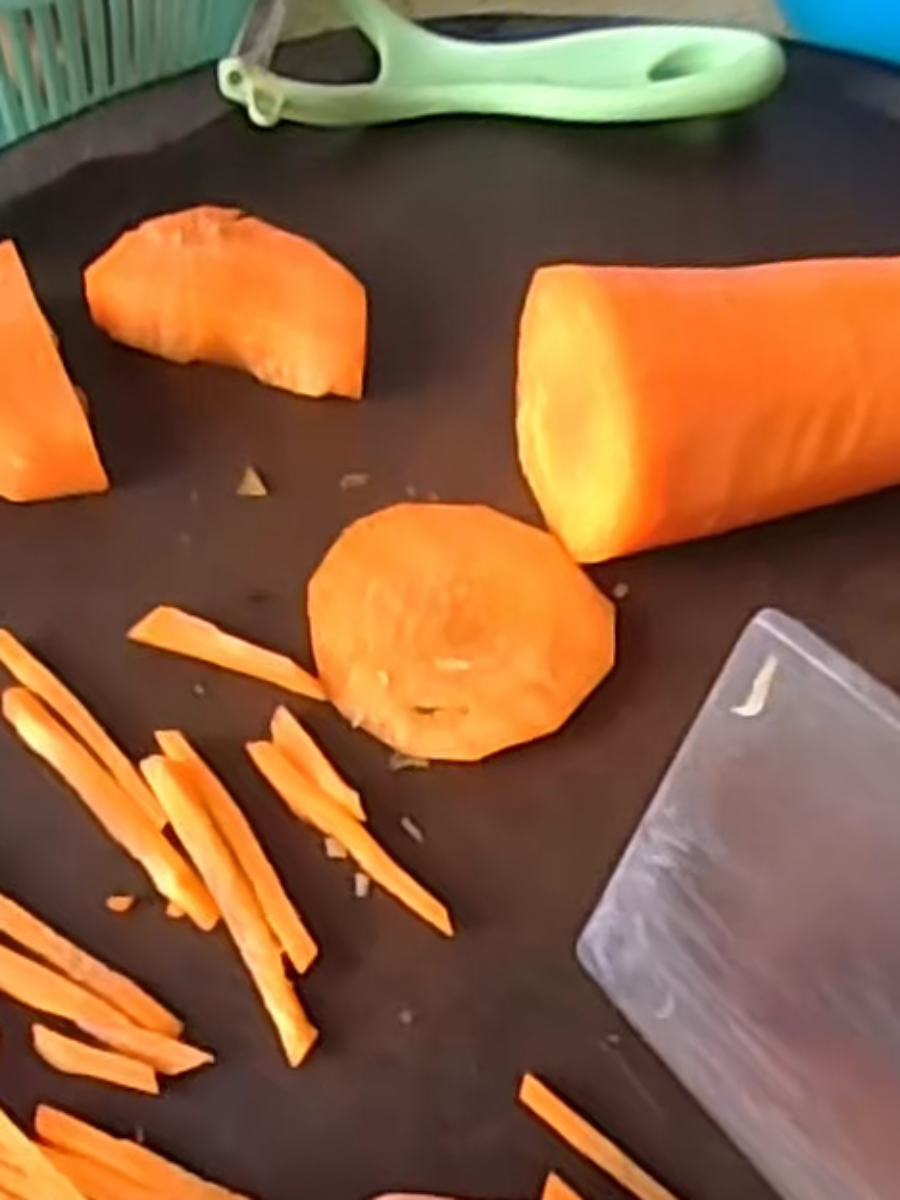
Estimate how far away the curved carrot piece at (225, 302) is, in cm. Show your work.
Edge pixels: (83, 273), (367, 348)
True span ≈ 5.8 cm
Span in pixels = √((367 − 83)² + (348 − 273)²) = 294 px
Focal length ≈ 1330 px
Depth = focal length × true span / span in pixels = 1330 × 5.8 / 294 = 26.2 cm
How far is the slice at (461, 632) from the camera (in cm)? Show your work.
Edge pixels: (308, 632), (615, 632)
True span ≈ 5.1 cm
Span in pixels = 615 − 308 = 307 px
Depth = focal length × true span / span in pixels = 1330 × 5.1 / 307 = 22.1 cm
